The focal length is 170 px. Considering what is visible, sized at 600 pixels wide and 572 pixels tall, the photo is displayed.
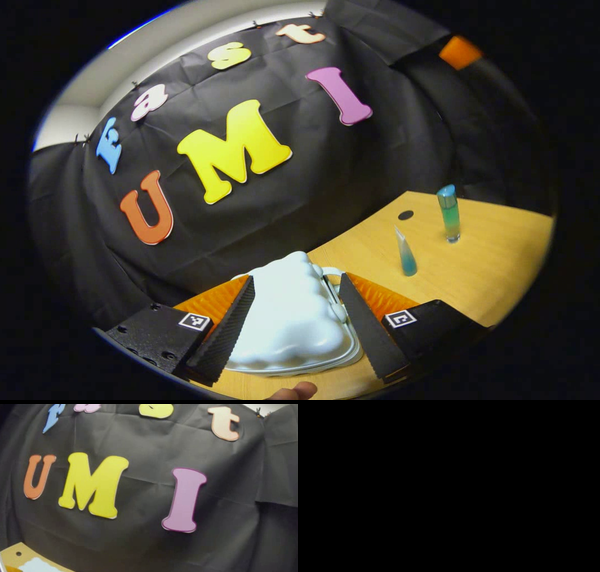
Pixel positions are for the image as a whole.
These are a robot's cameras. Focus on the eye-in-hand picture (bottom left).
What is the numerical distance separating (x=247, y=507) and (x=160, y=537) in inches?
19.74

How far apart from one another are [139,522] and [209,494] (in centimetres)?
36.9

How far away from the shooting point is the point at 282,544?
620 mm

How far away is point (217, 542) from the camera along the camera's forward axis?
76.2 cm

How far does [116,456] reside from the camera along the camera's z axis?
824 mm

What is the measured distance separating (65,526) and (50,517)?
113 millimetres

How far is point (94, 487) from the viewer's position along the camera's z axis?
31.53 inches

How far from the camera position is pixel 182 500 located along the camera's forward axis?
76.8 cm

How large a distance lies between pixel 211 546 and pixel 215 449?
577mm

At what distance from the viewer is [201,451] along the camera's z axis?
0.825 m

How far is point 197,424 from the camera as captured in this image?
0.851 meters

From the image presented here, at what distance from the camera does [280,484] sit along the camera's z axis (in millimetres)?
710

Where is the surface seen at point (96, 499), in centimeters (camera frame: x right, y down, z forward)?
(-25.5, 5.2, 78.9)

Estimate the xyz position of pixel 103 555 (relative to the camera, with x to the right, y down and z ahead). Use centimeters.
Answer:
(-23.5, 36.2, 75.2)

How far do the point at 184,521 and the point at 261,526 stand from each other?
19.06 inches

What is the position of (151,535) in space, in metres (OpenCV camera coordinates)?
(0.012, 0.248, 0.753)

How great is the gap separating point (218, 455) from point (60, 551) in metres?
1.008

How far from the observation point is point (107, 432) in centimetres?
85.3
